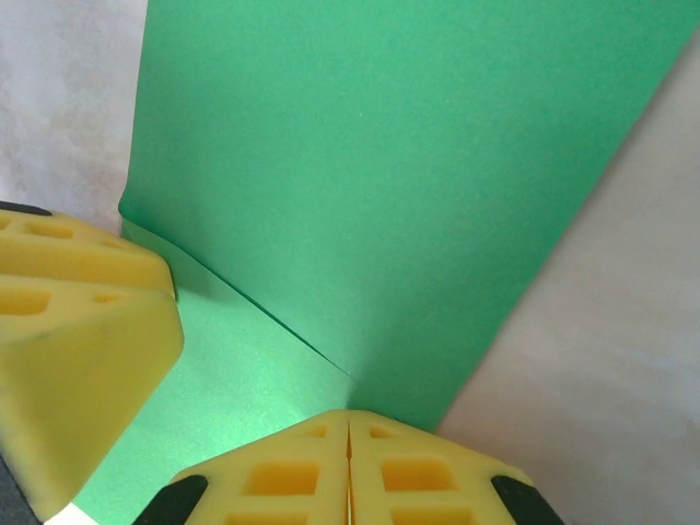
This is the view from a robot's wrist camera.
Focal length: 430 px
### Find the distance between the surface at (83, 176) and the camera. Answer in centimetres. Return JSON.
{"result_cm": 11.7}

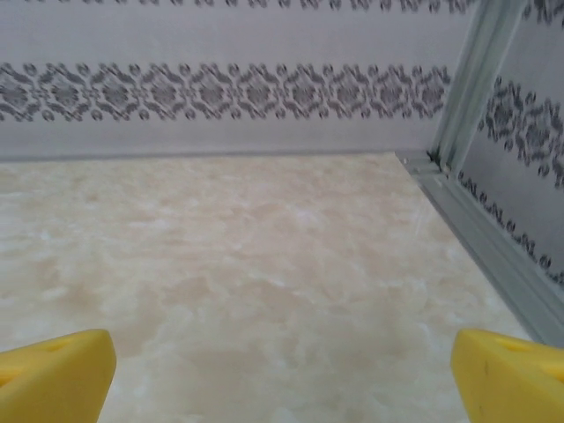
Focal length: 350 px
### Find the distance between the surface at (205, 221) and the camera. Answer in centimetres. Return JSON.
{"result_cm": 33.5}

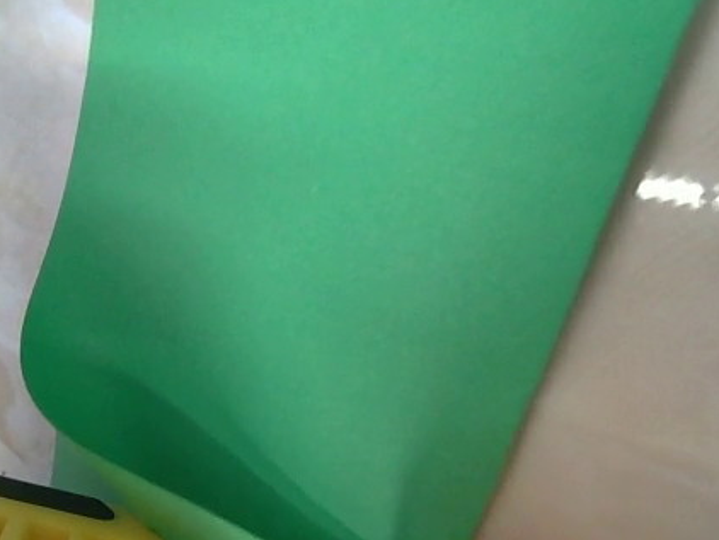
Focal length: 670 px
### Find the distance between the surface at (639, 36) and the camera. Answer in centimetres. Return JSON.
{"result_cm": 6.8}

